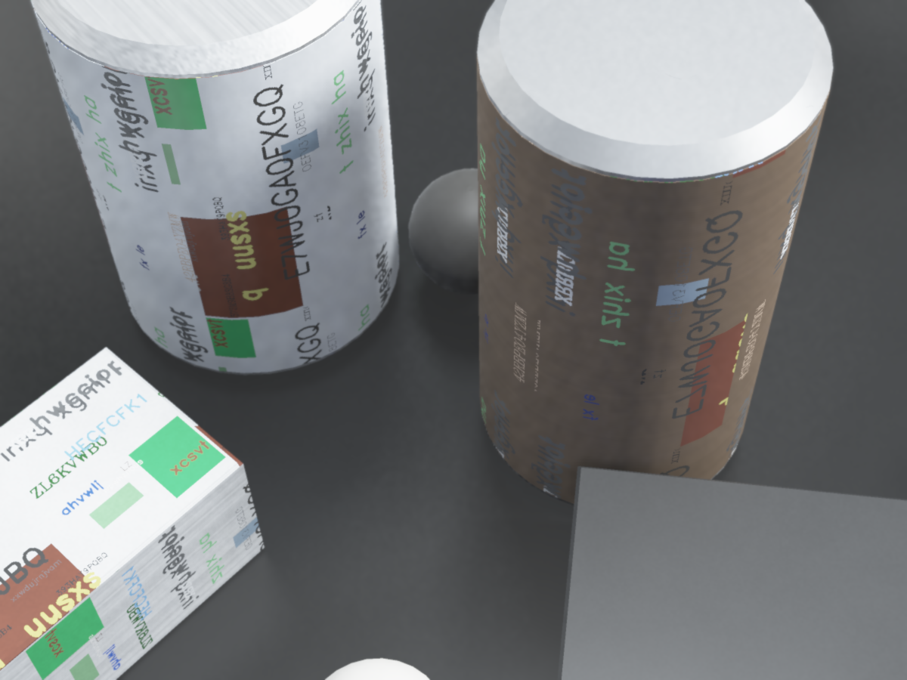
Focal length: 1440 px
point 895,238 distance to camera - 396 millimeters
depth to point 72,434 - 315 millimeters
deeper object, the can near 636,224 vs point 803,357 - Point 803,357
